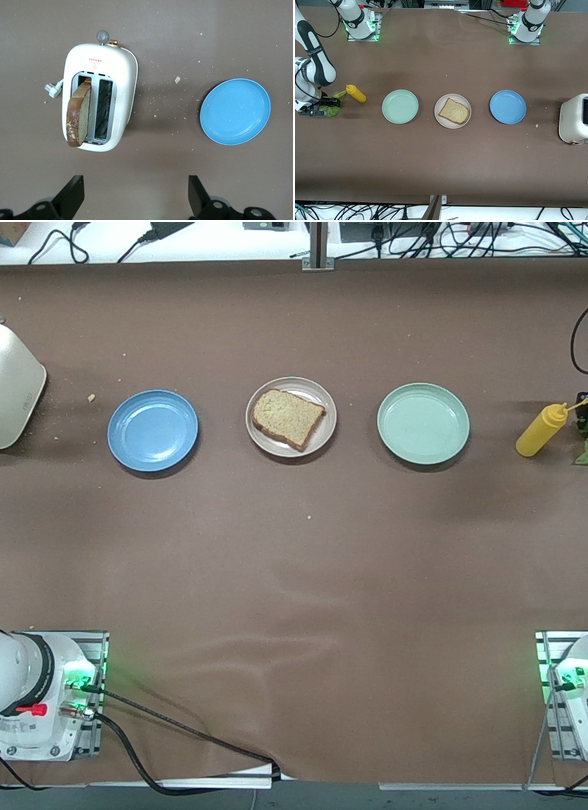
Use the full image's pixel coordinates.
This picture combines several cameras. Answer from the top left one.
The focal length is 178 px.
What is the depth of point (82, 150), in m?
0.568
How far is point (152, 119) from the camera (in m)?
0.532
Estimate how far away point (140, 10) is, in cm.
44.4
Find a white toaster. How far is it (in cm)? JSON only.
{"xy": [123, 68], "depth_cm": 33.4}
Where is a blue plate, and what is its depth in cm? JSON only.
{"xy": [235, 111], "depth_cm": 51.8}
